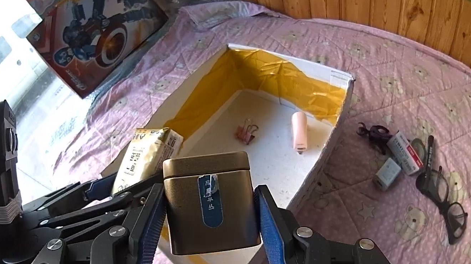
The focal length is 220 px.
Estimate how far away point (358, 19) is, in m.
0.45
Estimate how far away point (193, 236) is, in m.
0.10
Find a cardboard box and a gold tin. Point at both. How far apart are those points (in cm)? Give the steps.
Cardboard box: at (259, 85), depth ~ 40.2 cm
Gold tin: at (212, 216), depth ~ 10.3 cm
Difference in the image plane ~ 16.2 cm
Depth difference = 40.2 - 10.3 = 29.9 cm
Total distance = sqrt(difference in the image plane**2 + depth difference**2) = sqrt(16.2**2 + 29.9**2) = 34.0 cm
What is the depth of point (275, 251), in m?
0.07
